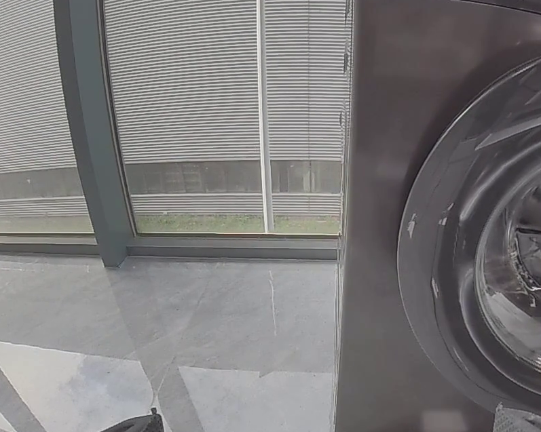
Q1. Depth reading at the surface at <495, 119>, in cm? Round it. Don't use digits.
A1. Twenty-nine centimetres.

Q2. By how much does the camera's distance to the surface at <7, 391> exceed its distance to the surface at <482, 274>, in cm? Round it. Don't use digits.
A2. Thirty-four centimetres.

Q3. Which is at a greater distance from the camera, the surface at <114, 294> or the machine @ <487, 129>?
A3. The surface at <114, 294>.

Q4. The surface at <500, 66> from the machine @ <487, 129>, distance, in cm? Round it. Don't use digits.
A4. Seven centimetres.

